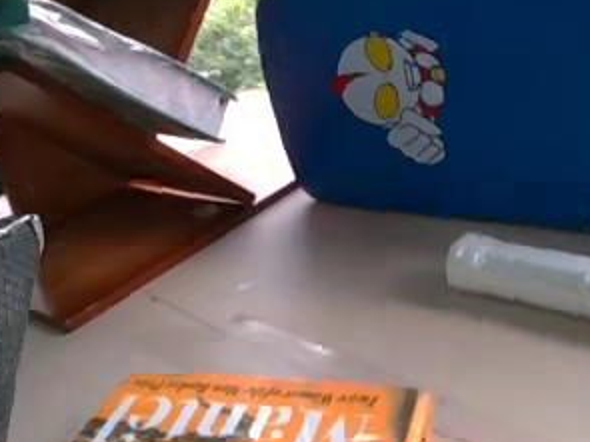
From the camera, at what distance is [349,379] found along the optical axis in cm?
38.1

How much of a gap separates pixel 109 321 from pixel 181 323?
0.051 meters

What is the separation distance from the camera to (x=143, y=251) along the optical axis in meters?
0.552

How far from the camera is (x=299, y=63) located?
51.8 cm

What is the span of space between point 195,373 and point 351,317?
0.096 meters

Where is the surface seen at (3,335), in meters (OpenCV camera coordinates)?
(-0.033, 0.013, 0.089)

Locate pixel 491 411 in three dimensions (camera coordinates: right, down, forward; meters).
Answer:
(0.081, 0.078, 0.342)

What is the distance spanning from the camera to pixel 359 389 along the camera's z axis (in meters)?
0.344

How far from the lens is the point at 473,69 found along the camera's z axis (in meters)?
0.439

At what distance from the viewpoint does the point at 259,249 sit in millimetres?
531

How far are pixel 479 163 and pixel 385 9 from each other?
4.15 inches

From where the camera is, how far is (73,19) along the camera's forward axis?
0.371 metres

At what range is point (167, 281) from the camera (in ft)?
1.710

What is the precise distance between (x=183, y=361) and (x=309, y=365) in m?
0.071

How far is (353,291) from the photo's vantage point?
1.491ft

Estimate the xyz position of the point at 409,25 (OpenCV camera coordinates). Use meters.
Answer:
(0.065, -0.113, 0.451)

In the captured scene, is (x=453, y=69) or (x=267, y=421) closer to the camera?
(x=267, y=421)

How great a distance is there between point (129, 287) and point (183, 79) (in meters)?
0.150

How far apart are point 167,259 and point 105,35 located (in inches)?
7.45
